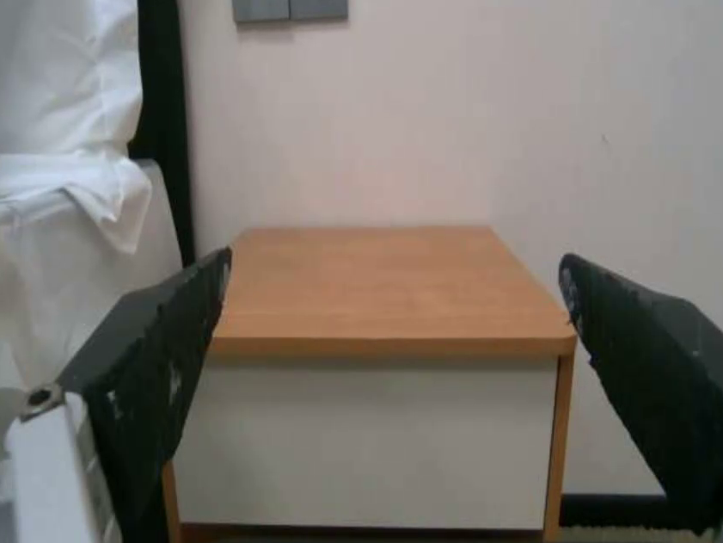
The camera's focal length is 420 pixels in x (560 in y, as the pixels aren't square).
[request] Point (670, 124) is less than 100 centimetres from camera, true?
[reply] yes
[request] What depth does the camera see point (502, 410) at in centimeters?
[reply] 37.3 centimetres
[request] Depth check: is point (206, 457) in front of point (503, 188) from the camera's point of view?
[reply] yes
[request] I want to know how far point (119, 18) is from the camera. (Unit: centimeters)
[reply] 49.3 centimetres
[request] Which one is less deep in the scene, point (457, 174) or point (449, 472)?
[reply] point (449, 472)
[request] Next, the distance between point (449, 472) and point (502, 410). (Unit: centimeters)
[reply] 6.7 centimetres
